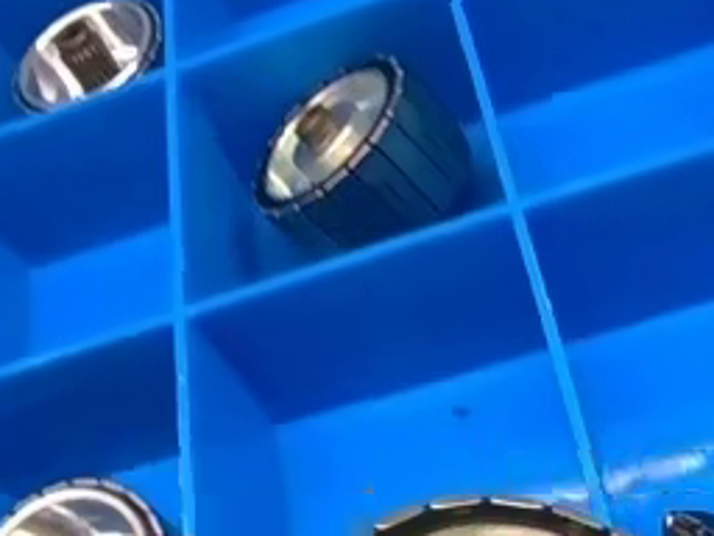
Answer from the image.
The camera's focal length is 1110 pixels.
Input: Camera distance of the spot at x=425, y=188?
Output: 7.2 inches
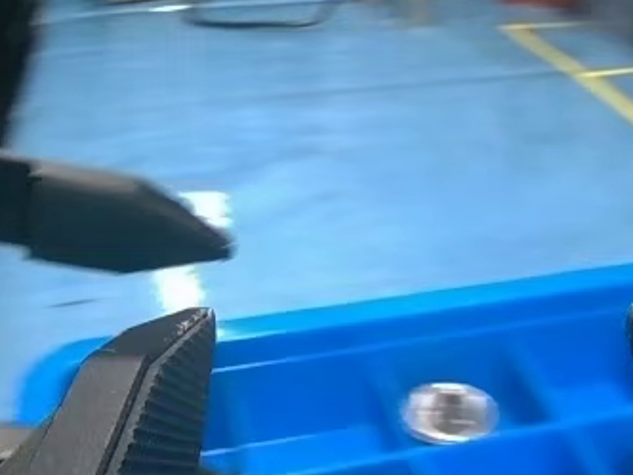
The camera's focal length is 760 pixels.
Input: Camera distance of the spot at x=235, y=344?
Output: 10.1 inches
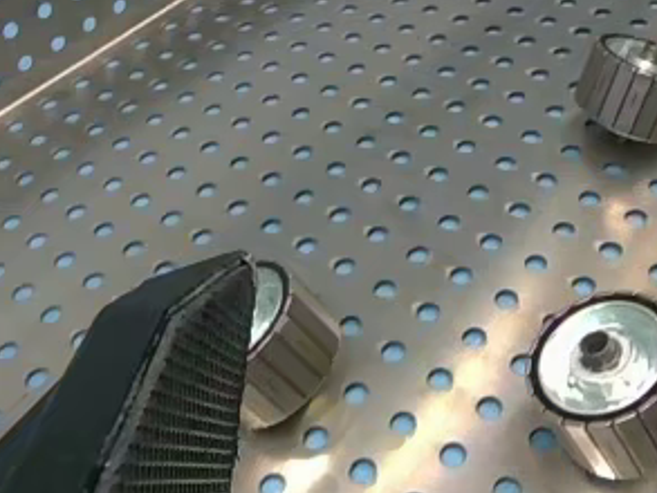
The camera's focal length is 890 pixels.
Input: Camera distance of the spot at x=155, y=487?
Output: 3.0 inches
